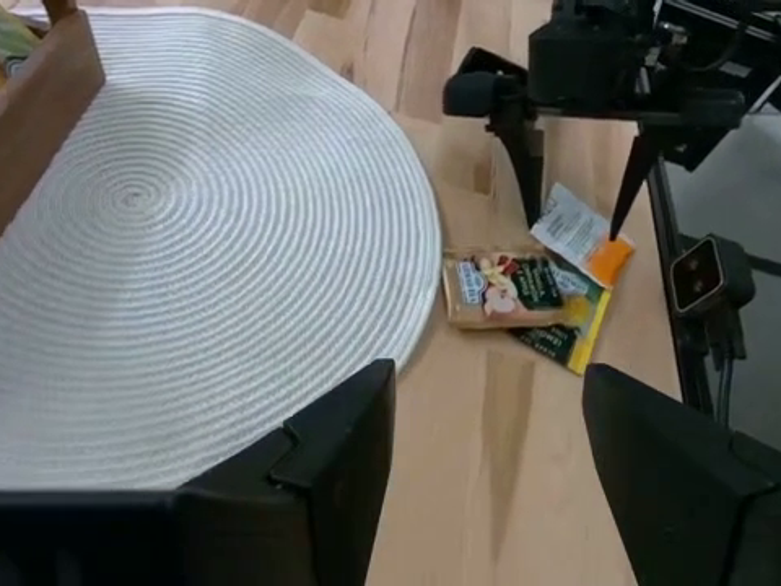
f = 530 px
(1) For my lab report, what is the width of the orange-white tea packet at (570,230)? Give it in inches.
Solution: 2.8 inches.
